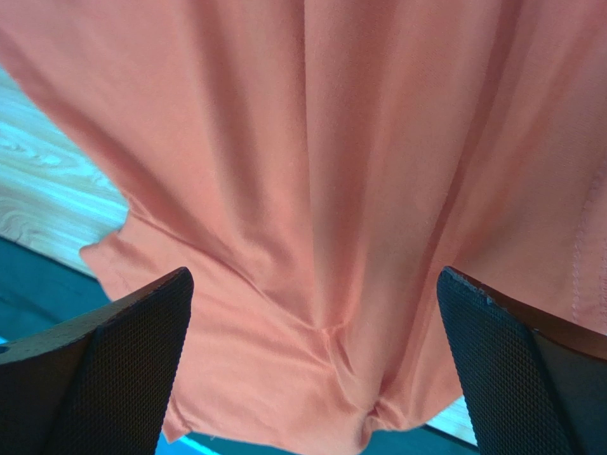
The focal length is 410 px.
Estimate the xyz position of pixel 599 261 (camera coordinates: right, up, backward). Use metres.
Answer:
(0.107, -0.012, -0.142)

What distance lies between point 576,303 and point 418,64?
10.8 cm

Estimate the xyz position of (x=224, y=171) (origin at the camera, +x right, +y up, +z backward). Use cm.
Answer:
(-3.7, 2.7, -19.6)

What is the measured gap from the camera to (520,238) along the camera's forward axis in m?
0.151

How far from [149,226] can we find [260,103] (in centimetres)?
10.7

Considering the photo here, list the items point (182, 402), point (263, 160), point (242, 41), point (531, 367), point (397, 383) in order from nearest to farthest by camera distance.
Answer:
point (531, 367), point (242, 41), point (263, 160), point (397, 383), point (182, 402)

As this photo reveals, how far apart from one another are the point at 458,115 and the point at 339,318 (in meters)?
0.113

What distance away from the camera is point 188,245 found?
0.753ft

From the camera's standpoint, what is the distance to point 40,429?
7.0cm

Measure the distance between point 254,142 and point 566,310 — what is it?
14.5cm

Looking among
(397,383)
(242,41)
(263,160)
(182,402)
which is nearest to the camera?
(242,41)

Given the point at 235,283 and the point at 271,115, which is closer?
the point at 271,115

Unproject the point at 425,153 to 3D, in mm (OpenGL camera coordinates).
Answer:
(46, 28, -152)

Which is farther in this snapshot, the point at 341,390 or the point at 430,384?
the point at 341,390

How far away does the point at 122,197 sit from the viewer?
9.26 inches

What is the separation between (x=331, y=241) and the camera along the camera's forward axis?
0.187 m

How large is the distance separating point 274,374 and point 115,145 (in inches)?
6.19

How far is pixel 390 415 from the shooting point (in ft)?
0.713

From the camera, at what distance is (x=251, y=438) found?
27.9 cm

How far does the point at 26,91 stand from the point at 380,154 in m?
0.202

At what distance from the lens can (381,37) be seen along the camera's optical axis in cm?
14.1

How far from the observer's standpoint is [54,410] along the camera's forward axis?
2.89 inches

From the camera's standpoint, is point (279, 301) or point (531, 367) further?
point (279, 301)
